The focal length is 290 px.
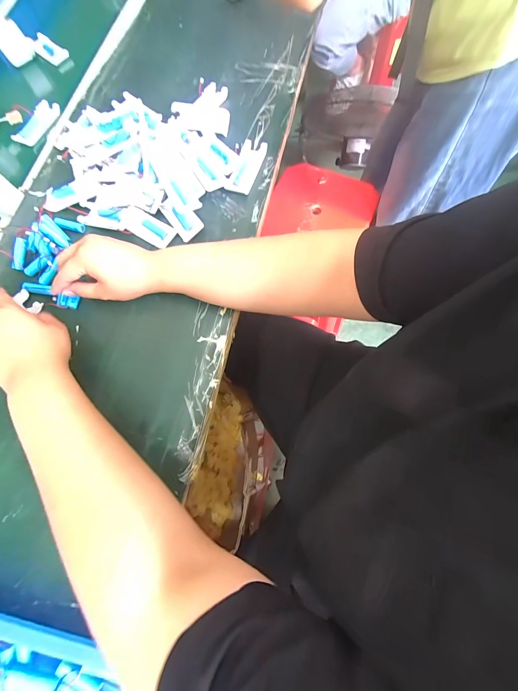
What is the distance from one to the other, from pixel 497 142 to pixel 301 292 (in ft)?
1.637

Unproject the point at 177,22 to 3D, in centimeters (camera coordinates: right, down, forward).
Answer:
(-18.2, -72.1, 64.2)

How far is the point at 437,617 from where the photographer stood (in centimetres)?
14.4

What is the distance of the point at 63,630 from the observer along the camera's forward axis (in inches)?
11.68

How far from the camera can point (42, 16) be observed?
0.795 metres

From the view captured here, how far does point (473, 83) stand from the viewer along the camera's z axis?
449mm

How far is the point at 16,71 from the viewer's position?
0.622m

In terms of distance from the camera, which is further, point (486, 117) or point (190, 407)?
point (486, 117)

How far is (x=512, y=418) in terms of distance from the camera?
0.585ft

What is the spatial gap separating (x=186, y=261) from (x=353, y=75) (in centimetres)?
148.6

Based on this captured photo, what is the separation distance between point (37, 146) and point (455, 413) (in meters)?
0.788

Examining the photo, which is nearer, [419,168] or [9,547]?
[9,547]

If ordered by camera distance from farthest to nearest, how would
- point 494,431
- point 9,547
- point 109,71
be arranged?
1. point 109,71
2. point 9,547
3. point 494,431

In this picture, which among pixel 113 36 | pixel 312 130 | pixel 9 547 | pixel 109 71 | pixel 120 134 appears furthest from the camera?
pixel 312 130

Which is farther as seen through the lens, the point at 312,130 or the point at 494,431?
the point at 312,130

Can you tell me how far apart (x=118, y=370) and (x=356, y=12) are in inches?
53.75

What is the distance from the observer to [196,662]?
171mm

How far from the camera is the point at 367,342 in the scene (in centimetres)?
54.1

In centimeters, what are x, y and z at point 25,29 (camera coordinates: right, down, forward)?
(-49.8, -67.3, 61.4)

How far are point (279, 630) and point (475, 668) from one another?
0.357ft

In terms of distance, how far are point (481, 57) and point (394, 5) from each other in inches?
33.71

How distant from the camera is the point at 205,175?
46.2 cm

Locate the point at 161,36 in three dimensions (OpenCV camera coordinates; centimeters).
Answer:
(-21.1, -66.9, 62.4)
